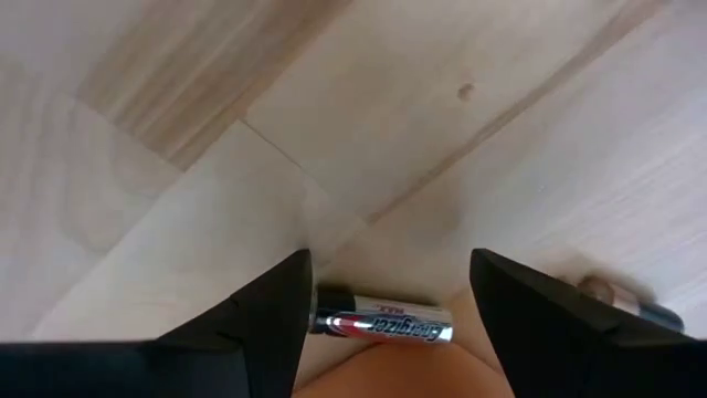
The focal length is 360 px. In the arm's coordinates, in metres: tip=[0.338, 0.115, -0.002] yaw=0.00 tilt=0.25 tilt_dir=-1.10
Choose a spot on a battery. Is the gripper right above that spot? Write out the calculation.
Battery: pixel (349, 315)
Spot straight below the gripper: (386, 253)
Gap right in the picture ≈ -0.013 m
Gap up in the picture ≈ -0.015 m
Picture right, in the arm's axes = (cos(yaw), sin(yaw)) = (cos(0.00), sin(0.00)) = (1.000, 0.000)
Picture up, in the arm's axes = (-sin(yaw), cos(yaw)) = (0.000, 1.000)
Move = gap right × picture right + gap up × picture up = -0.013 × (1.000, 0.000) + (-0.015) × (0.000, 1.000) = (-0.013, -0.015) m
New position = tip + move = (0.338, 0.115) + (-0.013, -0.015) = (0.325, 0.100) m
Length of the move = √((-0.013)² + (-0.015)²) = 0.01985 m
Lined up (within 0.02 m)? 0.01985 < 0.02, so yes
